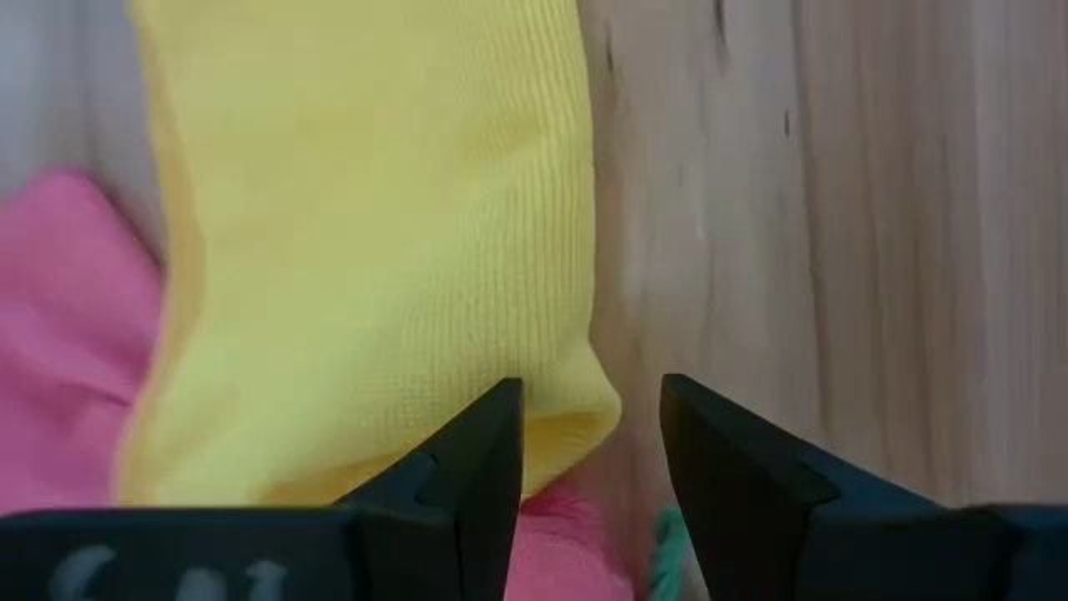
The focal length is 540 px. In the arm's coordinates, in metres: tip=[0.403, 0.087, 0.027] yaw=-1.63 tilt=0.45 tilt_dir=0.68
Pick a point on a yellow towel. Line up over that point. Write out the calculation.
Yellow towel: at (372, 122)
Where the gripper would land: (601, 389)
Error right in the image ≈ -0.063 m
Error up in the image ≈ 0.067 m
Image right, in the arm's axes = (cos(yaw), sin(yaw)) = (cos(-1.63), sin(-1.63)) = (-0.059, -0.998)
Image up, in the arm's axes = (-sin(yaw), cos(yaw)) = (0.998, -0.059)
Move = error right * image right + error up * image up = -0.063 * (-0.059, -0.998) + 0.067 * (0.998, -0.059) = (0.071, 0.059) m
New position = tip + move = (0.403, 0.087) + (0.071, 0.059) = (0.474, 0.146) m
Distance to move = sqrt(0.071^2 + 0.059^2) = 0.092 m
Lined up to begin with (within 0.02 m)? 0.092 >= 0.02, so no
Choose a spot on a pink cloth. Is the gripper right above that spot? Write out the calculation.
Pink cloth: at (79, 274)
Where the gripper would land: (601, 389)
Error right in the image ≈ -0.180 m
Error up in the image ≈ 0.028 m
Image right, in the arm's axes = (cos(yaw), sin(yaw)) = (cos(-1.63), sin(-1.63)) = (-0.059, -0.998)
Image up, in the arm's axes = (-sin(yaw), cos(yaw)) = (0.998, -0.059)
Move = error right * image right + error up * image up = -0.180 * (-0.059, -0.998) + 0.028 * (0.998, -0.059) = (0.039, 0.178) m
New position = tip + move = (0.403, 0.087) + (0.039, 0.178) = (0.442, 0.265) m
Distance to move = sqrt(0.039^2 + 0.178^2) = 0.182 m
Lined up (within 0.02 m)? 0.182 >= 0.02, so no
